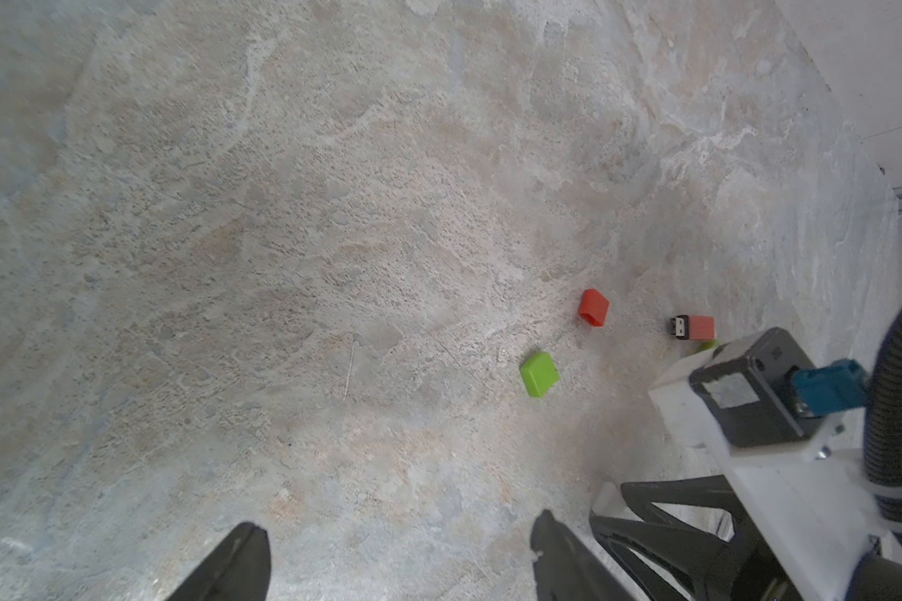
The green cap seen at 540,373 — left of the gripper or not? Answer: no
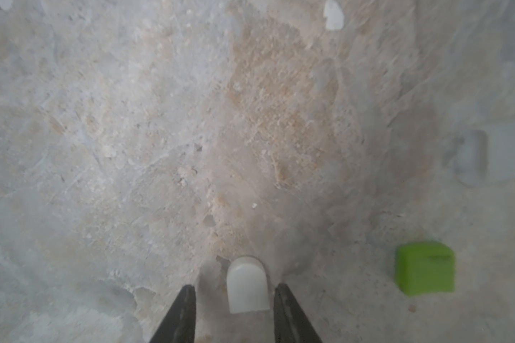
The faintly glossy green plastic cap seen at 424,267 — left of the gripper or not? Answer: no
